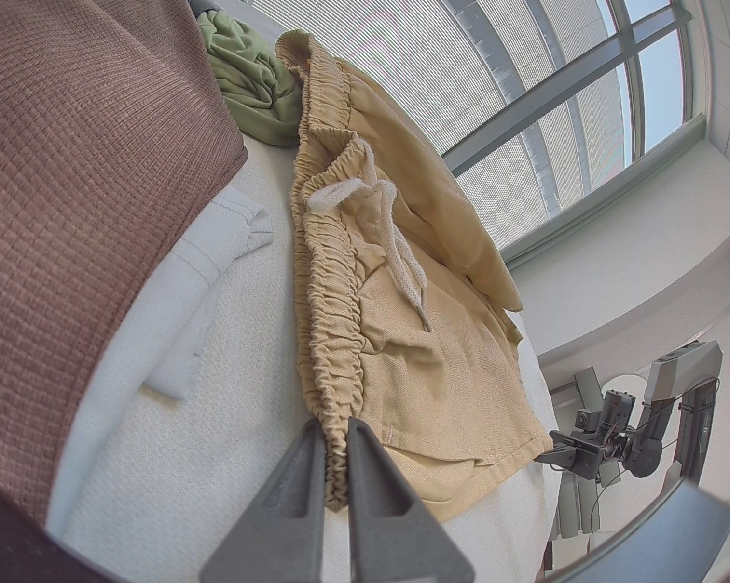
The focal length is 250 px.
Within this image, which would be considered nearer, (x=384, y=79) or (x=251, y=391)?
(x=251, y=391)

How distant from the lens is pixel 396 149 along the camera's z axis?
16.0cm

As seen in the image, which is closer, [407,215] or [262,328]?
[262,328]

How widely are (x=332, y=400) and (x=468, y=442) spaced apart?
0.111 meters

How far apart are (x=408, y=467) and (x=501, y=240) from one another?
217.9 cm

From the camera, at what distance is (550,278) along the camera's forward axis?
5.801 ft

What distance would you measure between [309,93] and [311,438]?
0.592 ft

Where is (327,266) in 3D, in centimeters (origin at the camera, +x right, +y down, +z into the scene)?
(-1.6, -1.1, 10.7)

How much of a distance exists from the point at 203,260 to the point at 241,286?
0.018 m

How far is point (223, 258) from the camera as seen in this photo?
76 millimetres

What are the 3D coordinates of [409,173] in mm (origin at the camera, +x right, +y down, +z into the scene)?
(34, -85, 172)

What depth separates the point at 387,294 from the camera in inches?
5.27

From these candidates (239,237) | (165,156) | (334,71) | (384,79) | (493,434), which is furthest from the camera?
(384,79)

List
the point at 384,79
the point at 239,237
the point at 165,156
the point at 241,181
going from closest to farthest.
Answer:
the point at 165,156, the point at 239,237, the point at 241,181, the point at 384,79

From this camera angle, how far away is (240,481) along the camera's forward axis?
5.4 centimetres

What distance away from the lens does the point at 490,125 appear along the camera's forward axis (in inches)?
47.04

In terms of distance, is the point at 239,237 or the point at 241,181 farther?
the point at 241,181

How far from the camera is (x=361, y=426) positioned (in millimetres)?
78

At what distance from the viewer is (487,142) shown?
1.206 metres

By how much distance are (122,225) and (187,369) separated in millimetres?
42

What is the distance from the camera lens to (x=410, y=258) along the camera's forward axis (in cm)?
15.7

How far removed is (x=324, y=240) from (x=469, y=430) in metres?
0.145

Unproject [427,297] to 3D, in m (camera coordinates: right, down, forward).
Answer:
(0.049, 0.004, 0.197)
